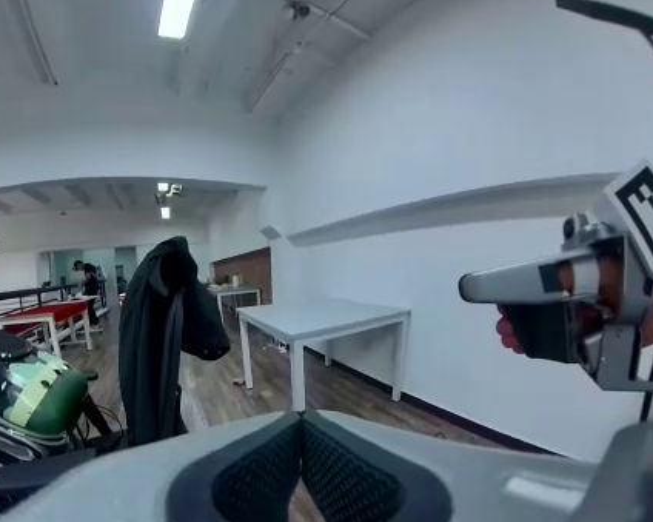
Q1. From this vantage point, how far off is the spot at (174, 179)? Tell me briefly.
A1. About 7.4 feet from the camera.

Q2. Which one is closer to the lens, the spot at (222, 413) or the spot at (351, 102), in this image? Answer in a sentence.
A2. Pretty sure it's the spot at (222, 413).

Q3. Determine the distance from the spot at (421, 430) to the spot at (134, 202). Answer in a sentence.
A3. My estimate is 20.2 feet.

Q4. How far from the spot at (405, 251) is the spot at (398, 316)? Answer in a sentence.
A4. It comes to 1.6 feet.

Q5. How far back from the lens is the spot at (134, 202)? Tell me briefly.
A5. Close to 13.6 feet.

